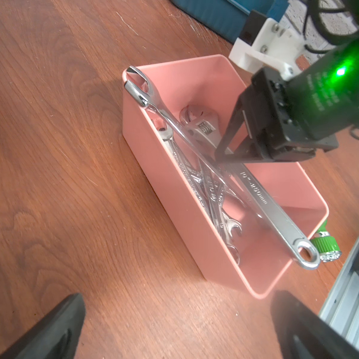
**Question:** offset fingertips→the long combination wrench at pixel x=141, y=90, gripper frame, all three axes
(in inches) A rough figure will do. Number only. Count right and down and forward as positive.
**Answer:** -2, -3, +6

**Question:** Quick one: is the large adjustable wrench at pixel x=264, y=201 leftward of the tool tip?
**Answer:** No.

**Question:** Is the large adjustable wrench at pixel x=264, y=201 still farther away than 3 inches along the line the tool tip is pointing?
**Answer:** Yes.

